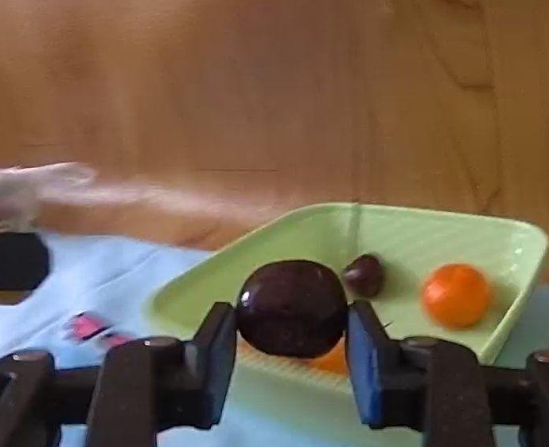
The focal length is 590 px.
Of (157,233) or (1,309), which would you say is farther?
(157,233)

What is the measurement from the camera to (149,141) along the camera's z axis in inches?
21.85

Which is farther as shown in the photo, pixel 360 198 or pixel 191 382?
pixel 360 198

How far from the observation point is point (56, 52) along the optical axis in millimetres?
573

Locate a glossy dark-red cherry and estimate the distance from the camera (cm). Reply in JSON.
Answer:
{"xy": [293, 307], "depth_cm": 14.2}

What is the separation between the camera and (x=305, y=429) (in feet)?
0.859

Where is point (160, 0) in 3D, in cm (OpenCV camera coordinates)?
(-9.6, -18.3, 46.2)

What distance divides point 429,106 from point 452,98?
0.060 ft

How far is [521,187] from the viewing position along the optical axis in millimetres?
387

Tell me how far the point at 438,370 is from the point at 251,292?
6.3 centimetres

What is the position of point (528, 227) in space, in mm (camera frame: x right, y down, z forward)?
(145, 4, 319)

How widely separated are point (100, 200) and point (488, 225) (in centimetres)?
38.9

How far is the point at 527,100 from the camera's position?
35.9 centimetres

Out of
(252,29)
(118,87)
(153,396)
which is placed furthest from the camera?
(118,87)

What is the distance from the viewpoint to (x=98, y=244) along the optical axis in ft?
1.778

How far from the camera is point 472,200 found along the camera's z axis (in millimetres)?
413

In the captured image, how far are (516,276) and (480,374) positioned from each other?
9.69 inches

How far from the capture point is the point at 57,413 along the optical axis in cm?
9.0
